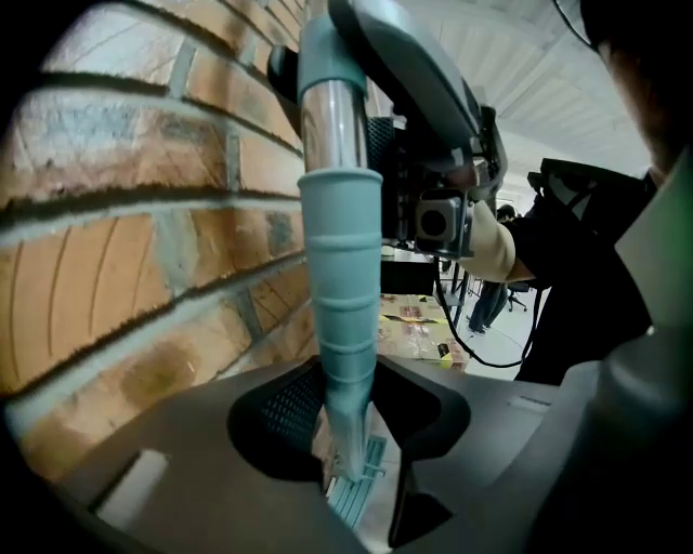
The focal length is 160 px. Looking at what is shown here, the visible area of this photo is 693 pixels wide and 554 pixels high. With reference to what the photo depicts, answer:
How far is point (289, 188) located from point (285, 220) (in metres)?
0.035

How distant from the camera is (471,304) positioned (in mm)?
2088

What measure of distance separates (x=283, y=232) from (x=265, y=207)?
0.106ft

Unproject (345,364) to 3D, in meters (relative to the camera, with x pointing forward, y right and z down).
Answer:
(0.072, 0.000, 0.041)

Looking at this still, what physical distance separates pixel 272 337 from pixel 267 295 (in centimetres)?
4.2

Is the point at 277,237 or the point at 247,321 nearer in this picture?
the point at 247,321

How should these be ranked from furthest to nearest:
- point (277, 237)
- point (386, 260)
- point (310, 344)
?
point (386, 260)
point (310, 344)
point (277, 237)

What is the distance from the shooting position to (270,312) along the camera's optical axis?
0.465ft

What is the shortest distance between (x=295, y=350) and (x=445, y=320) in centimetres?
85.1

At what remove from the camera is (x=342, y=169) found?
1.92 inches

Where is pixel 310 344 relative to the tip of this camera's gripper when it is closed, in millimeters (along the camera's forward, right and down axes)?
(117, -60, 46)

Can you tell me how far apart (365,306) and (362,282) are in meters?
0.011

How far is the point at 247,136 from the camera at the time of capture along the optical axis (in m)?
0.090

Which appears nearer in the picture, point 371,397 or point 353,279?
point 353,279

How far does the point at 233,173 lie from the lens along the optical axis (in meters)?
0.088

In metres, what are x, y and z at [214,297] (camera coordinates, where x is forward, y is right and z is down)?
(0.088, -0.083, 0.013)

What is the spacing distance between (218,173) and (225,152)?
0.018 m

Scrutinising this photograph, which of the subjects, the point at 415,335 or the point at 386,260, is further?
the point at 386,260

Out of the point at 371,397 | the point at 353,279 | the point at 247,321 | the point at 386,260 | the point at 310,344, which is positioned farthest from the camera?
the point at 386,260

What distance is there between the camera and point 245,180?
100mm

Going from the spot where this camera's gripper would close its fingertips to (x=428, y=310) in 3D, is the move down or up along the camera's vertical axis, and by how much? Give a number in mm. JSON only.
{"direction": "down", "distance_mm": 142}

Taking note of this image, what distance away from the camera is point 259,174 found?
0.366 ft

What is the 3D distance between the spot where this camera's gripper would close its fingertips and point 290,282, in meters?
0.103

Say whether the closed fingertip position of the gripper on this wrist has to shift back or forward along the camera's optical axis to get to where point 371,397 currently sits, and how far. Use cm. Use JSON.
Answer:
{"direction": "back", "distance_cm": 2.5}

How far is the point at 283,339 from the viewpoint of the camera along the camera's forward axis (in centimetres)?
16.3

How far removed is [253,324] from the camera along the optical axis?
0.122 m

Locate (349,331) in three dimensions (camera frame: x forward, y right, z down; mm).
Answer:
(67, 1, 23)
